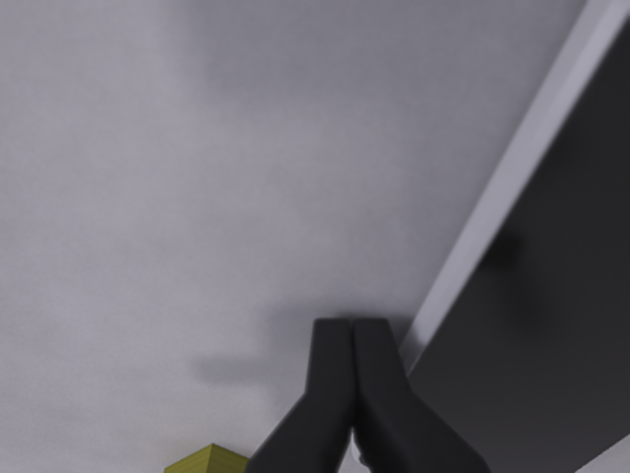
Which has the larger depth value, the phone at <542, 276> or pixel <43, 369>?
pixel <43, 369>
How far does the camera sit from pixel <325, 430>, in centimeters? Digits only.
7.7
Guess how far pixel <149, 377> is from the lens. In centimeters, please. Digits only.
12.4
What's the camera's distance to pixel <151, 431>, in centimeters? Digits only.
14.5
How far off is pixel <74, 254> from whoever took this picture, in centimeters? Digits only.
9.3
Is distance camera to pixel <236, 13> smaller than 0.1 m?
Yes
